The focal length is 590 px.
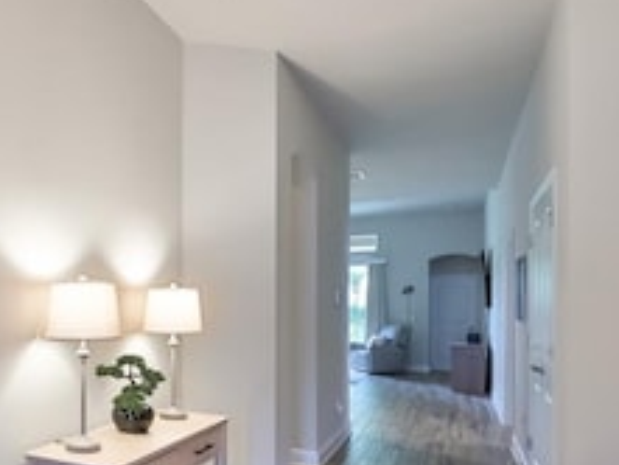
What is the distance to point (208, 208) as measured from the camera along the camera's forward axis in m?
3.49

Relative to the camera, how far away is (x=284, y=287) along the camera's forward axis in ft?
12.5

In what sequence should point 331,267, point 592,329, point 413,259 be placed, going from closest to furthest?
point 592,329, point 331,267, point 413,259

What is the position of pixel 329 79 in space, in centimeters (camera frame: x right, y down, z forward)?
(1, -99, 442)

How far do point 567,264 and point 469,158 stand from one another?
397cm

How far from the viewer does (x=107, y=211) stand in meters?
2.56

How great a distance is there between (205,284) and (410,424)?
375 centimetres

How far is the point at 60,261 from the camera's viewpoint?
2.17 metres

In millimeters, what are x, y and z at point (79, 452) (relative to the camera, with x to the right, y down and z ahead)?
(-801, 786, 1895)

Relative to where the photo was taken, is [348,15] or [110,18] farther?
[348,15]

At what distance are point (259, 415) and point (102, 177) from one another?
67.9 inches

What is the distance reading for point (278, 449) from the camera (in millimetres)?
3540

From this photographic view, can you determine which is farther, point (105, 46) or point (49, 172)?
point (105, 46)

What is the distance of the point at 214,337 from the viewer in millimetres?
3417

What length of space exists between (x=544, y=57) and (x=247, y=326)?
2.32 metres

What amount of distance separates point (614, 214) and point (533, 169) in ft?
5.64

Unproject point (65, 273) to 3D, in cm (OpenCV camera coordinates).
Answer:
(-97, 15, 221)

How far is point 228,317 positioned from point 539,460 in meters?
2.18

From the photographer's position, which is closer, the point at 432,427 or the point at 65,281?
the point at 65,281

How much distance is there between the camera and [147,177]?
298cm

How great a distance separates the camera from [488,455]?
5.43 m

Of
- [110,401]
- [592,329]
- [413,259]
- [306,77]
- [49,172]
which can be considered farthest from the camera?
[413,259]

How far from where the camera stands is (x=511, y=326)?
21.6 feet
